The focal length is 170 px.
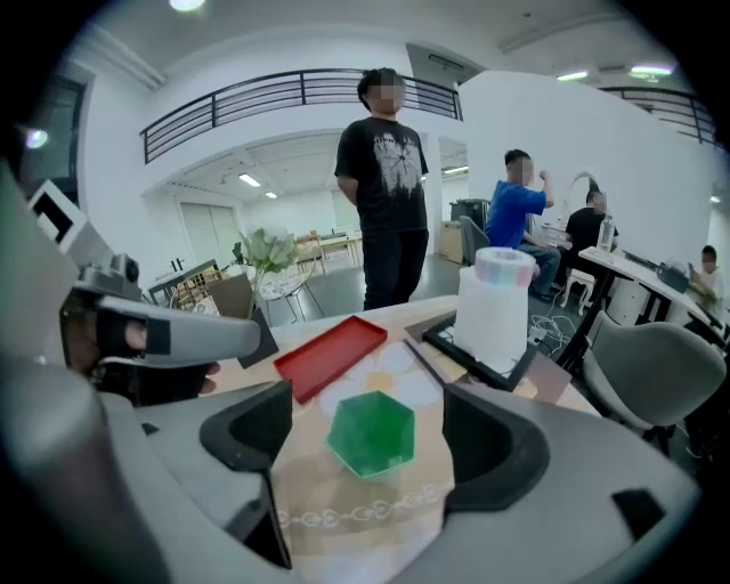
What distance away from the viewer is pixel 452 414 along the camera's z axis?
0.221ft

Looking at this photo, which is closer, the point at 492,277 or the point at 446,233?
the point at 492,277

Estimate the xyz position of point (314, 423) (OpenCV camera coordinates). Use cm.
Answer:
(-6.7, 16.5, 18.7)

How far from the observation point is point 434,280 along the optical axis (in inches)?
83.32

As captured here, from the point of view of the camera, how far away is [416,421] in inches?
7.03

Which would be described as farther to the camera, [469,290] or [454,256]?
[454,256]

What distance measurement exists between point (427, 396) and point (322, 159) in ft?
13.923

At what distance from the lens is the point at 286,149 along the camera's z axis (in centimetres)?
230.2

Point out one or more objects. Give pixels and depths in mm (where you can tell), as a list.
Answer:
- red tray [332,354]: 301 mm
- green cup [371,431]

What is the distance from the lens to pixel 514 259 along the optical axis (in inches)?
6.14

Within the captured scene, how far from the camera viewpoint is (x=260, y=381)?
252 mm

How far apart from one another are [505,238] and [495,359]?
50.78 inches

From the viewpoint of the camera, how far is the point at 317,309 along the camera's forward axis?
1865 millimetres

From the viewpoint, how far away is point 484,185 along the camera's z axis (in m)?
2.401

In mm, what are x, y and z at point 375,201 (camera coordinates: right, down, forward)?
(44, -425, 717)

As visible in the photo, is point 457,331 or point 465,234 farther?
point 465,234

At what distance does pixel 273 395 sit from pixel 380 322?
12.67 inches

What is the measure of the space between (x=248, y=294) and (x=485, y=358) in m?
0.416
